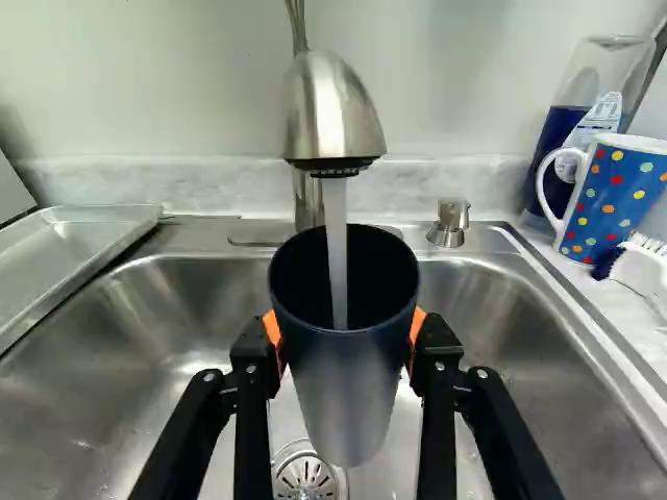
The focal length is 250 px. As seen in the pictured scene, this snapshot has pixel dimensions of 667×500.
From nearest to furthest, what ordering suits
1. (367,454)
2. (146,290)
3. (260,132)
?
1. (367,454)
2. (146,290)
3. (260,132)

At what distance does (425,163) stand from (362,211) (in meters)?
0.126

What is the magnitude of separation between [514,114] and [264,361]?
469 millimetres

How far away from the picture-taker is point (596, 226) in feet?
0.936

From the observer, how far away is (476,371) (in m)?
0.122

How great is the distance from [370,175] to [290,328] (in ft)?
1.145

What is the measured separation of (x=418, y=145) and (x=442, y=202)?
0.120 m

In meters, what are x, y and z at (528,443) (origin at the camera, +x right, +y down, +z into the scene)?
(0.068, 0.067, 0.089)

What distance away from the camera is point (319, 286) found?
0.150 m

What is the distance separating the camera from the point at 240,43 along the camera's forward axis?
32.8cm

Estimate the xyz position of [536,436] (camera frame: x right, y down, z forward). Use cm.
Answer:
(21.4, 19.5, 26.9)

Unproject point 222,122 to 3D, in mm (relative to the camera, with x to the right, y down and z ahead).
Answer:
(-186, -215, 387)

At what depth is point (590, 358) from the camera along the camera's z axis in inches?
8.51

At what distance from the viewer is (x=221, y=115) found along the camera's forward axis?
1.249 ft

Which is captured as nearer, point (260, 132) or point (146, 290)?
point (146, 290)

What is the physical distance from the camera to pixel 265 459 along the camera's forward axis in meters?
0.087

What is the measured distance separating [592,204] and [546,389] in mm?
214

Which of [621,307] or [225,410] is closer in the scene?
[225,410]

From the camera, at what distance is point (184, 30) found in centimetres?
32.1

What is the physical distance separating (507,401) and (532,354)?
0.770 feet

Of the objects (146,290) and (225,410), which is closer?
(225,410)

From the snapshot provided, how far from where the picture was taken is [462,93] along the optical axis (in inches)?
13.97

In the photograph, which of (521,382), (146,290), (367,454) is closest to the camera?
(367,454)
